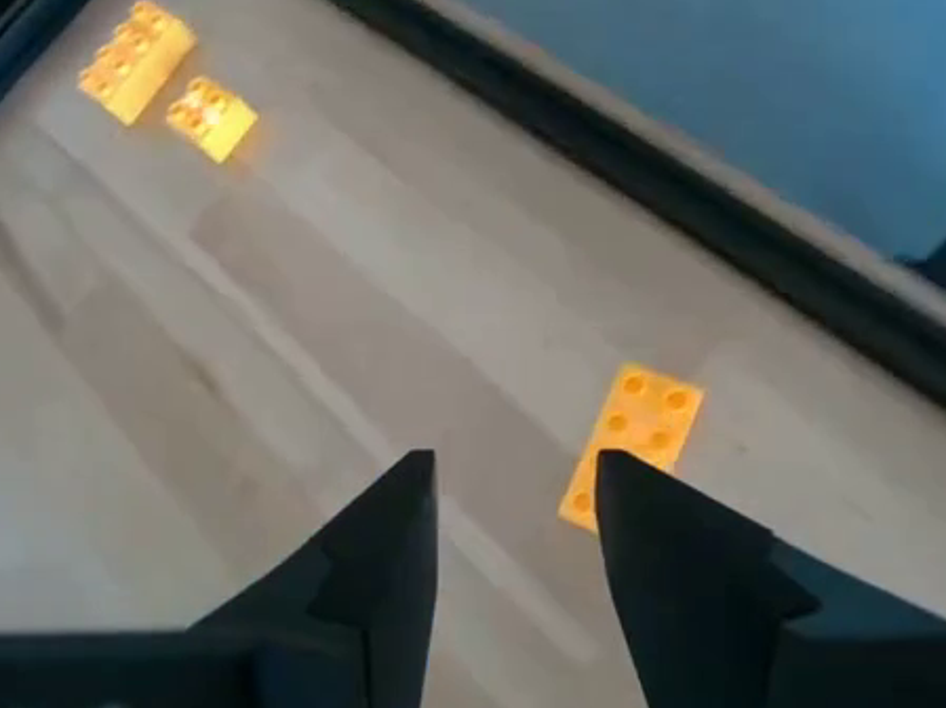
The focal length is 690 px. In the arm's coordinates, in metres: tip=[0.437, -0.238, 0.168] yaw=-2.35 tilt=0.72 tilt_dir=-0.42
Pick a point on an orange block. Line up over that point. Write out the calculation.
Orange block: pixel (649, 411)
Going straight down, the gripper lands at: (606, 544)
Error right in the image ≈ 0.022 m
Error up in the image ≈ 0.048 m
Image right, in the arm's axes = (cos(yaw), sin(yaw)) = (cos(-2.35), sin(-2.35)) = (-0.703, -0.711)
Image up, in the arm's axes = (-sin(yaw), cos(yaw)) = (0.711, -0.703)
Move = error right × image right + error up × image up = 0.022 × (-0.703, -0.711) + 0.048 × (0.711, -0.703) = (0.019, -0.049) m
Goal = tip + move = (0.437, -0.238) + (0.019, -0.049) = (0.456, -0.287) m
Distance to move = √(0.019² + (-0.049)²) = 0.053 m
Lined up before the move (within 0.02 m)? 0.053 ≥ 0.02, so no
